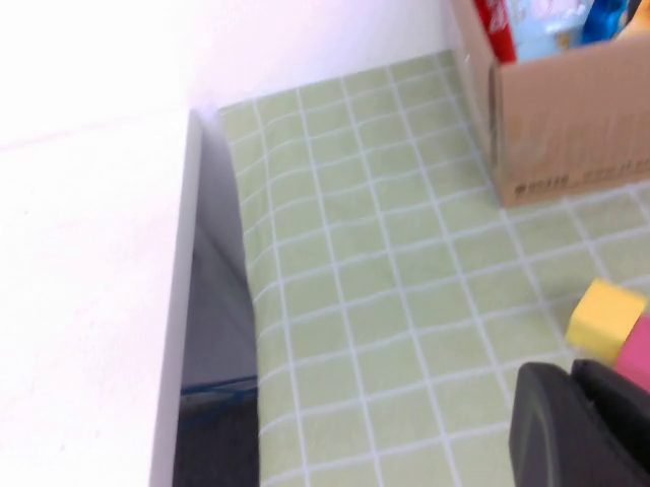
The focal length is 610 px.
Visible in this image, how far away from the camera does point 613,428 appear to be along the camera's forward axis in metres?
0.091

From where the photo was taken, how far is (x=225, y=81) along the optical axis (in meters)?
0.648

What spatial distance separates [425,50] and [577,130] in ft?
0.834

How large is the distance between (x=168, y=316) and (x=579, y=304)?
314 millimetres

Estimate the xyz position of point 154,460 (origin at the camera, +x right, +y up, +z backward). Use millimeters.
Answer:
(-119, -149, -442)

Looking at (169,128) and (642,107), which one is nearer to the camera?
(642,107)

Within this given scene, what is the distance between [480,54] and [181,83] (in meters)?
0.342

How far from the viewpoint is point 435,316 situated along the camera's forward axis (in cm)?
46.0

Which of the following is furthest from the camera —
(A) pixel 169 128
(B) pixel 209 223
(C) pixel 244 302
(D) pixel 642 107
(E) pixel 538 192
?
(C) pixel 244 302

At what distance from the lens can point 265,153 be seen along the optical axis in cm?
61.5

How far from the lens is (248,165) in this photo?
623 mm

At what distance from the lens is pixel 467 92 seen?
560mm

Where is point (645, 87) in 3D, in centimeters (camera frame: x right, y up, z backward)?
(20.8, 10.5, -39.7)

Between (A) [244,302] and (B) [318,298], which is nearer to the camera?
(B) [318,298]

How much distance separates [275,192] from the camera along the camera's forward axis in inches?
22.73

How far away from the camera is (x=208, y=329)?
3.436ft

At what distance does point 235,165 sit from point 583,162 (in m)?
0.333
